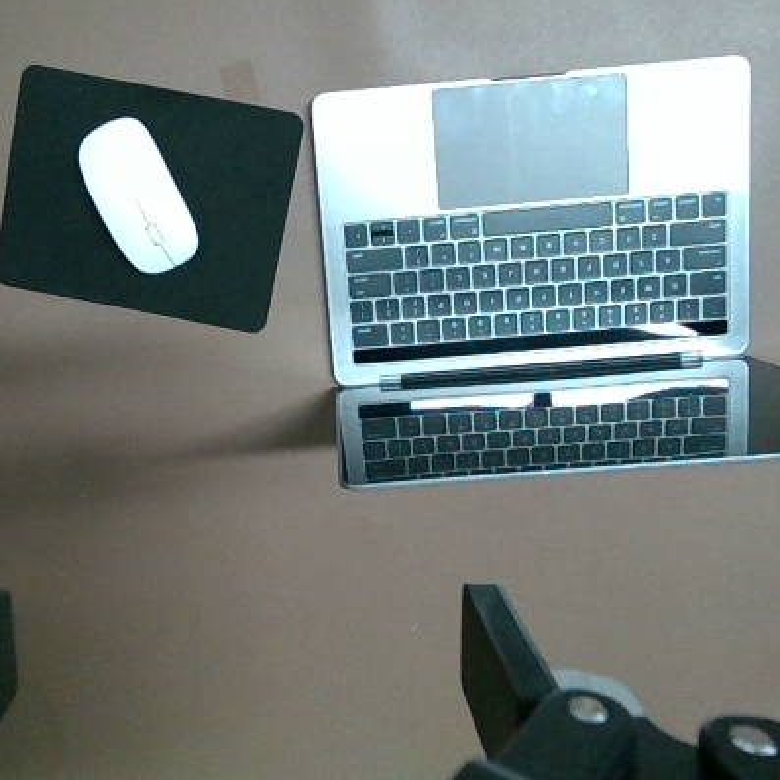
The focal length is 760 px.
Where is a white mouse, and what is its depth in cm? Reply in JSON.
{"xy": [146, 215], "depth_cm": 53.3}
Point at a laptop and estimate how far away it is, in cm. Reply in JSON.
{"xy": [539, 234], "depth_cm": 53.9}
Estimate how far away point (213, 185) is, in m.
0.55
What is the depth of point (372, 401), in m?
0.51
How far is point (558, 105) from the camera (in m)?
0.53
